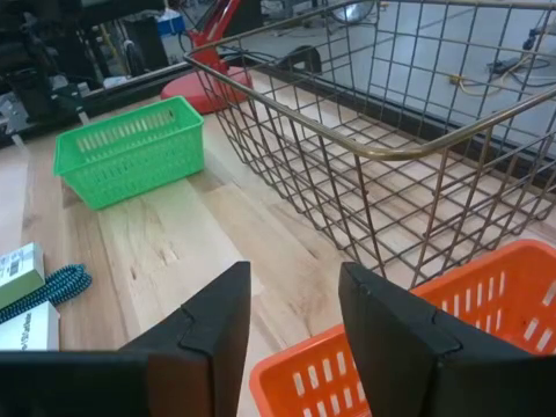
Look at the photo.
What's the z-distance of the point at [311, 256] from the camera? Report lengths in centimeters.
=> ~28 cm
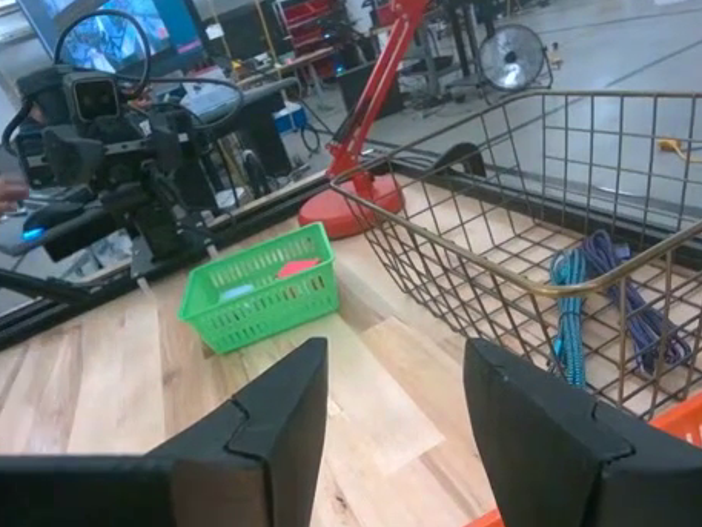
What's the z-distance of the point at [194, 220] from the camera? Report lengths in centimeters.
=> ~79 cm
